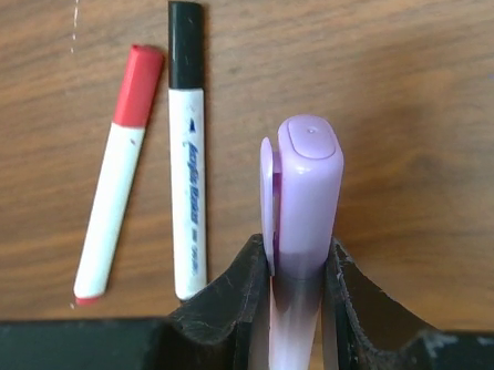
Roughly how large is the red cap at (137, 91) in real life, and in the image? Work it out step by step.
Actual size ≈ 3.1 cm
Opposite edges: (128, 126), (149, 47)
Size in the image = √((149 − 128)² + (126 − 47)²) = 82 px
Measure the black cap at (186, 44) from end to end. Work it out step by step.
Actual size ≈ 3.0 cm
Opposite edges: (186, 1), (186, 89)
Size in the image = 89 − 1 = 88 px
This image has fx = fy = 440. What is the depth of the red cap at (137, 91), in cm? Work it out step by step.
Distance from the camera = focal length × actual size ÷ size in the image = 440 × 3.1 ÷ 82 = 16.6 cm
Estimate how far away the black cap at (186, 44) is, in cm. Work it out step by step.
Distance from the camera = focal length × actual size ÷ size in the image = 440 × 3.0 ÷ 88 = 15.0 cm
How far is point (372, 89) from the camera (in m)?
0.151
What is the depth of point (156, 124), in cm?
17.5
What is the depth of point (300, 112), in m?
0.159
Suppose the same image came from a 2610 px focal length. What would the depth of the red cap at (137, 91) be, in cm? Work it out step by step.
Distance from the camera = focal length × actual size ÷ size in the image = 2610 × 3.1 ÷ 82 = 98.7 cm
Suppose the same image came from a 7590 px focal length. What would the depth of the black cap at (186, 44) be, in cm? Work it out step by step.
Distance from the camera = focal length × actual size ÷ size in the image = 7590 × 3.0 ÷ 88 = 258.8 cm
